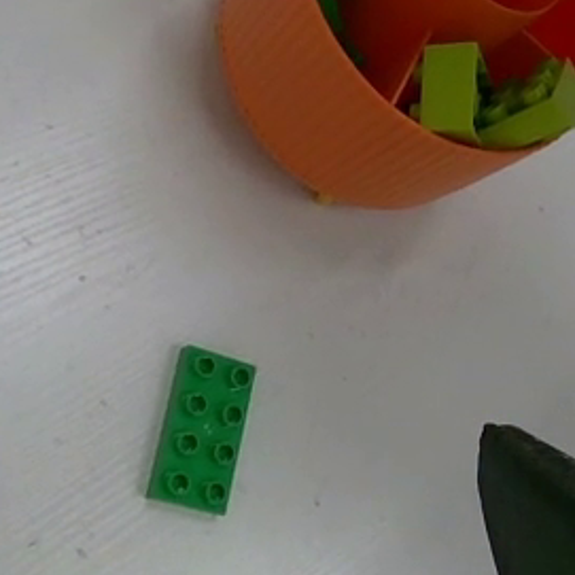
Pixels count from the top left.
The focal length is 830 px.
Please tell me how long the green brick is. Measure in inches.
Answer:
I'd say 2.5 in.
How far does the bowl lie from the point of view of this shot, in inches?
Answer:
The bowl sits about 12.3 in away.
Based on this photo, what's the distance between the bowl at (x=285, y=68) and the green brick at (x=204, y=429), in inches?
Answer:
Estimated: 5.7 in.
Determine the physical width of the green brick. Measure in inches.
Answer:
I'd put it at 1.3 in.
